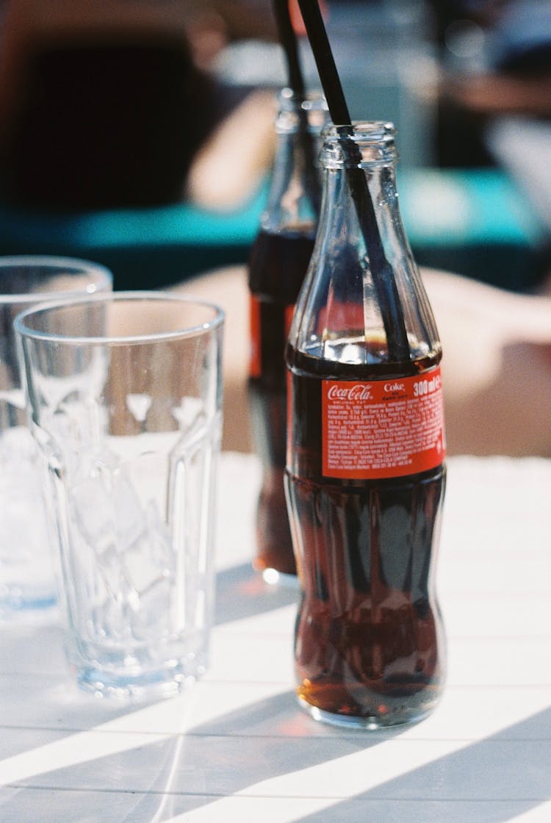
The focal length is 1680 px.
the glass base at (364,720) long side = 2.0 inches
the bottle neck at (295,167) or the glass base at (364,720) in front = the glass base
the clear drinking glass at (131,479) major axis length = 6.2 inches
longest extent of the glass rim at (118,299) = 3.2 inches
the glass rim at (118,299) distance from viewpoint = 27.2 inches
